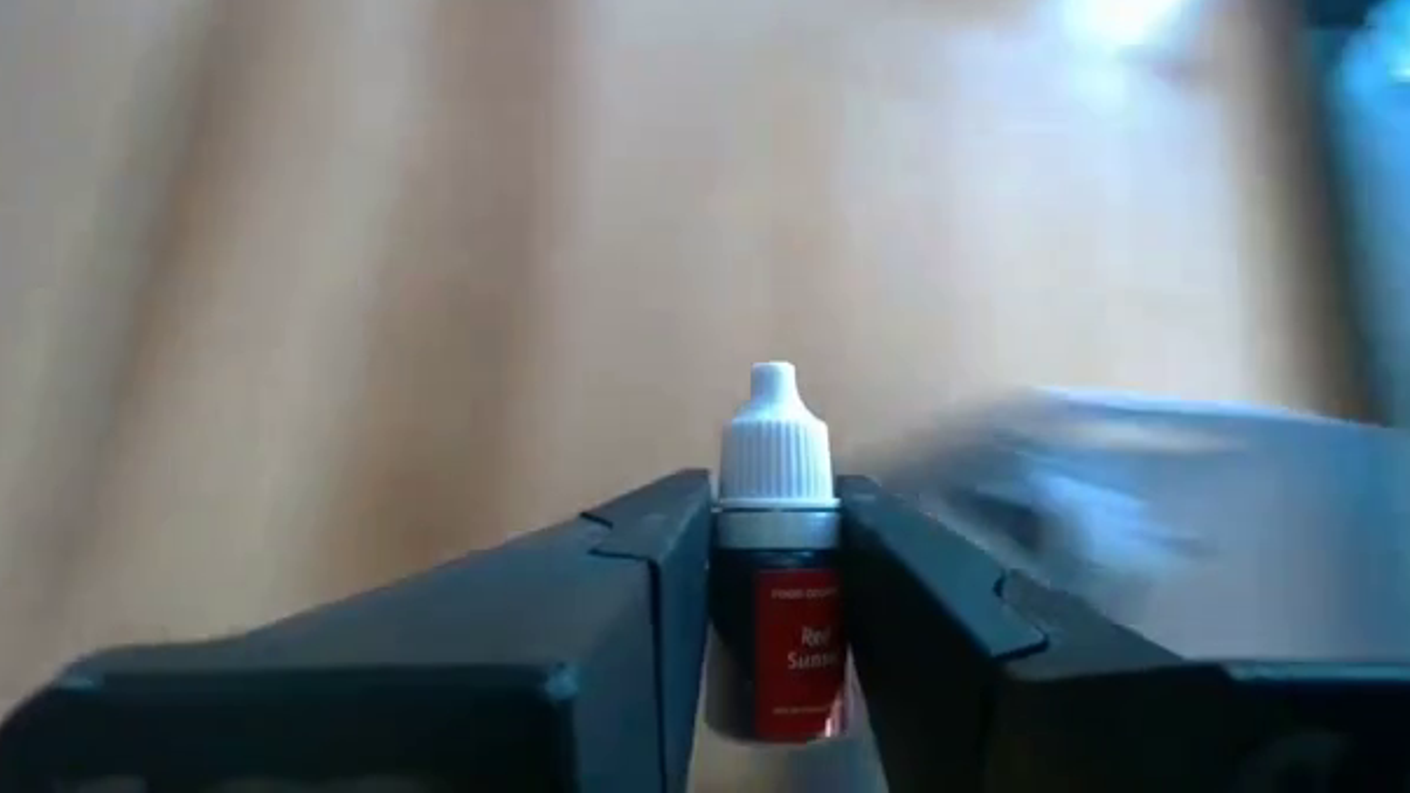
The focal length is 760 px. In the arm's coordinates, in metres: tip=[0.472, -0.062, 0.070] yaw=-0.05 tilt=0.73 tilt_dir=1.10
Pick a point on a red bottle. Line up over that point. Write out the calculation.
Red bottle: pixel (779, 630)
Spot straight below the gripper: (647, 536)
Offset right in the picture ≈ -0.008 m (measured in the arm's xy plane; from this camera angle, the point appears right of the landing spot)
Offset up in the picture ≈ -0.017 m
Picture right, in the arm's axes = (cos(yaw), sin(yaw)) = (cos(-0.05), sin(-0.05)) = (0.999, -0.050)
Picture up, in the arm's axes = (-sin(yaw), cos(yaw)) = (0.050, 0.999)
Move = offset right · picture right + offset up · picture up = -0.008 · (0.999, -0.050) + (-0.017) · (0.050, 0.999) = (-0.009, -0.017) m
New position = tip + move = (0.472, -0.062) + (-0.009, -0.017) = (0.463, -0.079) m
Length of the move = √((-0.009)² + (-0.017)²) = 0.019 m
Already lined up (within 0.02 m)? 0.019 < 0.02, so yes
